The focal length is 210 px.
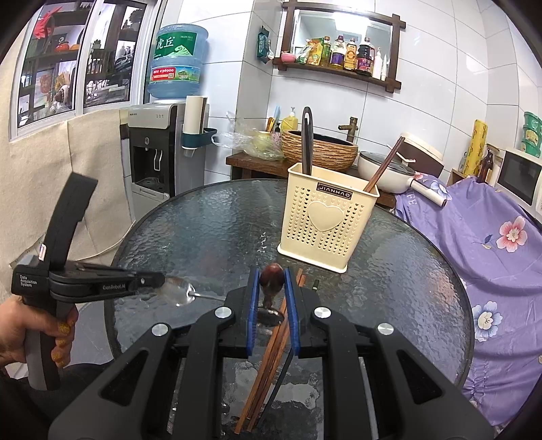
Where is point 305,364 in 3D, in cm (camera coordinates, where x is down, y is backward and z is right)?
(17.4, -20.3, 4.1)

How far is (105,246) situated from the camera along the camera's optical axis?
34.79 inches

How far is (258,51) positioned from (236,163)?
2.055 ft

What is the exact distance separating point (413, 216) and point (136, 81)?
4.971ft

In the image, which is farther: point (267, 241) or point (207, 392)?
point (267, 241)

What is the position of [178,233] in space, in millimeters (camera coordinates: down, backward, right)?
(31, -395, -187)

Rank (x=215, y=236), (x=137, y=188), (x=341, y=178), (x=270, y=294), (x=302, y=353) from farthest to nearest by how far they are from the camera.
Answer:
(x=137, y=188)
(x=215, y=236)
(x=341, y=178)
(x=270, y=294)
(x=302, y=353)

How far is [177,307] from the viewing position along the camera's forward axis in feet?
0.819

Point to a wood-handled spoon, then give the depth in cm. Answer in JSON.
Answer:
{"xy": [270, 279], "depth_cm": 11.6}

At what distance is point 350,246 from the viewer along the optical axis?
32.7 cm

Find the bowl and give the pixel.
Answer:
(178, 291)

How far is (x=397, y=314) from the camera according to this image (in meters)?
0.273

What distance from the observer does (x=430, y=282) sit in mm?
342

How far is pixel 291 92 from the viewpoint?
1.134 m

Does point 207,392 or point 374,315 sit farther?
point 374,315

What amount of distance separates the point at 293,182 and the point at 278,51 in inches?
48.26

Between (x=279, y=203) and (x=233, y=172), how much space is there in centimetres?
55.6

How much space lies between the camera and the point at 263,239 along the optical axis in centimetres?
42.1

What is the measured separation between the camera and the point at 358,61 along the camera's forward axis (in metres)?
0.825
